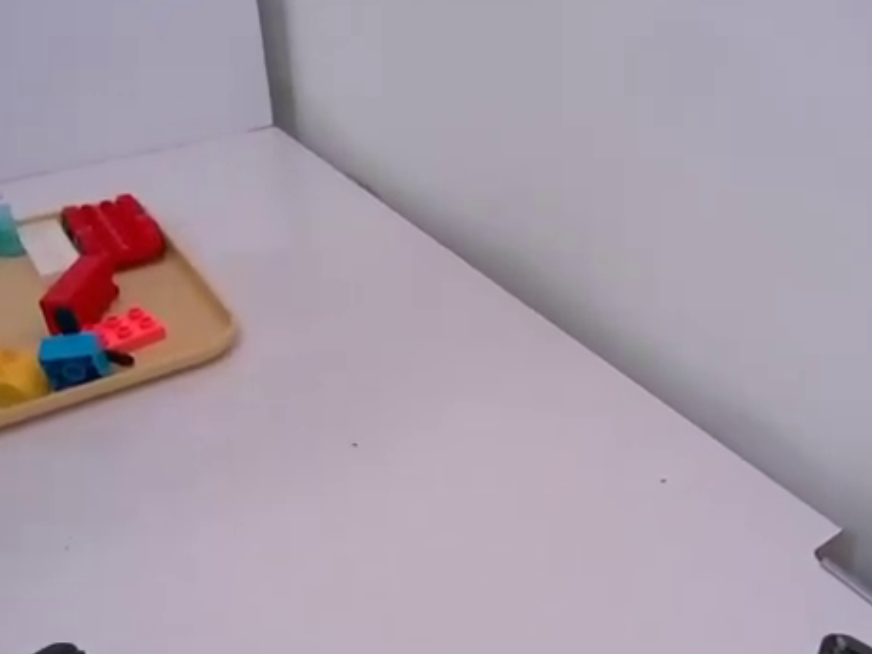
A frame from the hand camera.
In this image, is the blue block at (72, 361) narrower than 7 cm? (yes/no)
Yes
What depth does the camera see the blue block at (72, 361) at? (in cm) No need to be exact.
Around 44 cm
